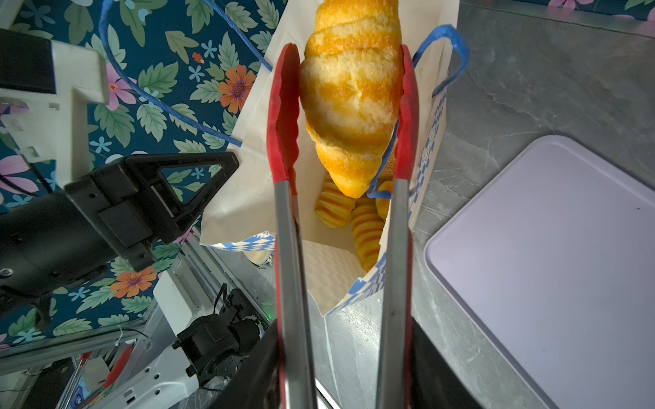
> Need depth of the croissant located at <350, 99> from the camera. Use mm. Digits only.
116
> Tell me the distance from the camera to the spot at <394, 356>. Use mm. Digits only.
69
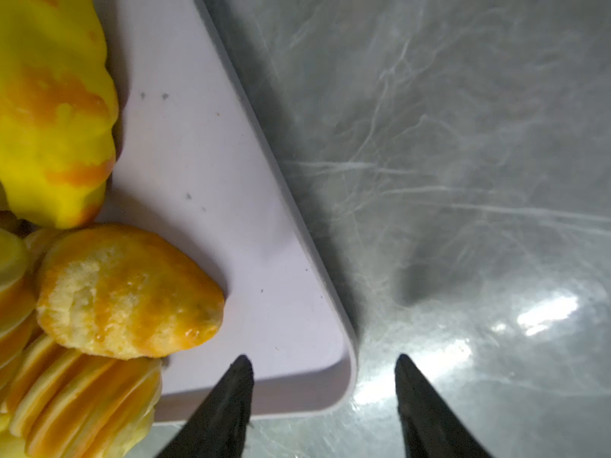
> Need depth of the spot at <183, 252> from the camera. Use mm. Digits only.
153
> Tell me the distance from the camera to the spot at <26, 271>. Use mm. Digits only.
133
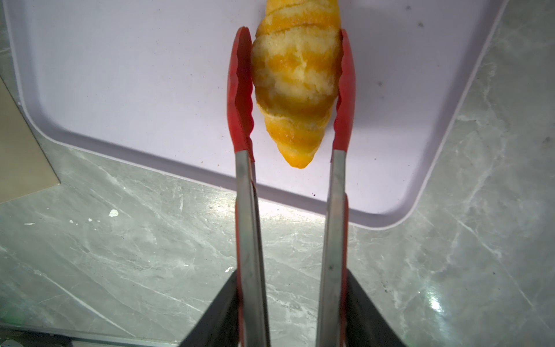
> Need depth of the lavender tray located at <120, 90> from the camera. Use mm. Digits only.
182
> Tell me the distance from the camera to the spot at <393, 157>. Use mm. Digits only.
174
